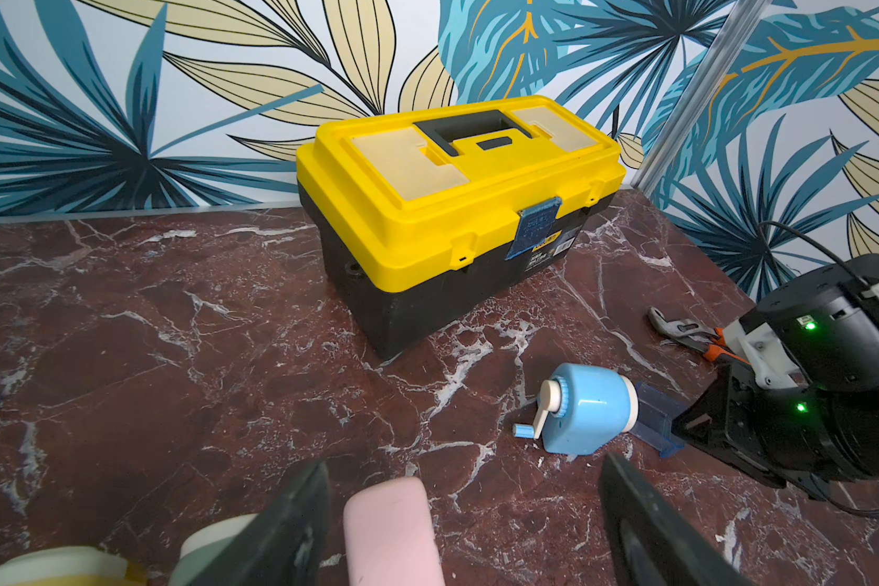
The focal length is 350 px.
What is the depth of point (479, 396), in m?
0.377
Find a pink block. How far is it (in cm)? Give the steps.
Location: (387, 514)
Endpoints: (345, 542), (433, 530)
Size in pixels = sqrt((433 - 345)^2 + (542 - 530)^2) = 89 px
Real size ≈ 5.3 cm
Depth = focal length * real size / size in pixels = 350 * 5.3 / 89 = 20.8 cm
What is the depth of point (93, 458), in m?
0.272
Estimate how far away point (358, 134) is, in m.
0.322
